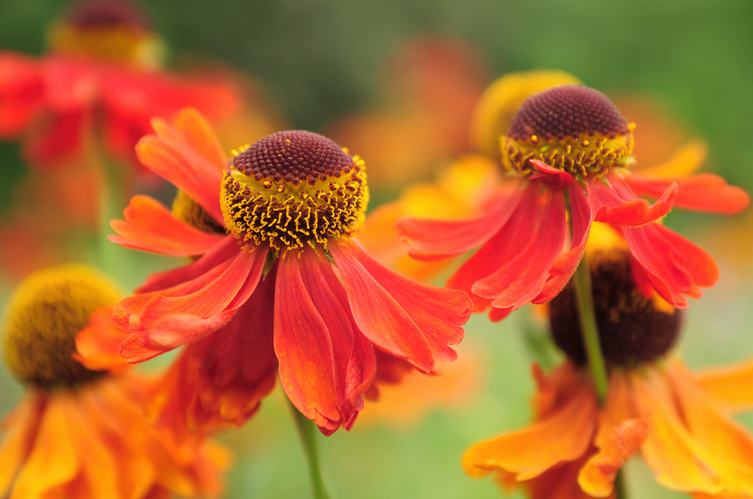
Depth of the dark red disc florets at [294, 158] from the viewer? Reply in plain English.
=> Approximately 14.3 cm.
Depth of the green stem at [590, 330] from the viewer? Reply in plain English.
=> Approximately 14.3 cm.
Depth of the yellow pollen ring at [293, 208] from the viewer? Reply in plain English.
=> Approximately 14.2 cm.
